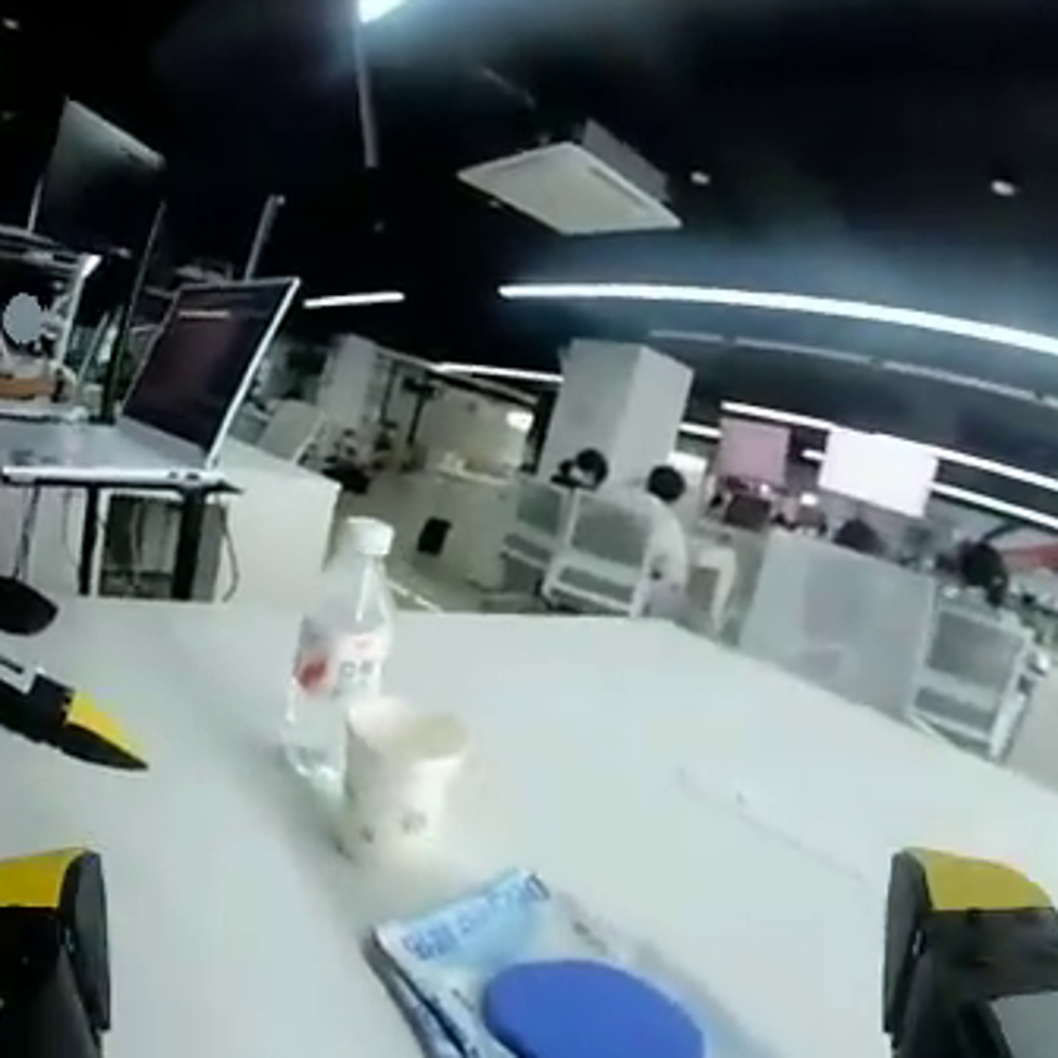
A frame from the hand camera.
**Question:** Which side of the cup, left or right as the camera sees it, would you poke so that it slides farther from the laptop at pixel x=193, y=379? Format: JSON
**Answer:** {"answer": "left"}

**Question:** Trimming the picture strip by strip from its bottom, does the laptop survive longer than the cup? Format: JSON
**Answer:** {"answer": "yes"}

**Question:** Seen from the camera, does reaching the cup from its left put the hand between the laptop and the cup? Format: JSON
**Answer:** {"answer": "yes"}

**Question:** To stretch a string straight from the camera to one object, which needs the longer string, the cup or the laptop? Format: JSON
**Answer:** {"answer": "the laptop"}

